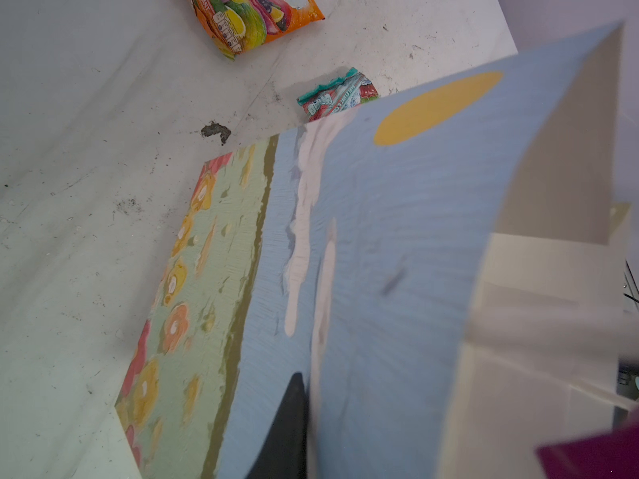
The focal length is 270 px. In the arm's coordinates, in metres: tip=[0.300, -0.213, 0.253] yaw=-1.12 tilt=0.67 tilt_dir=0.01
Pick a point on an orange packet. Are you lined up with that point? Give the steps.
Orange packet: at (255, 24)
Spot straight below the gripper: (254, 309)
Offset right in the picture ≈ -0.011 m
Offset up in the picture ≈ 0.310 m
Picture right, in the arm's axes = (cos(yaw), sin(yaw)) = (cos(-1.12), sin(-1.12)) = (0.436, -0.900)
Picture up, in the arm's axes = (-sin(yaw), cos(yaw)) = (0.900, 0.436)
Move = offset right × picture right + offset up × picture up = -0.011 × (0.436, -0.900) + 0.310 × (0.900, 0.436) = (0.274, 0.145) m
New position = tip + move = (0.300, -0.213) + (0.274, 0.145) = (0.574, -0.068) m
Length of the move = √(0.274² + 0.145²) = 0.310 m
Lined up (within 0.02 m)? 0.310 ≥ 0.02, so no
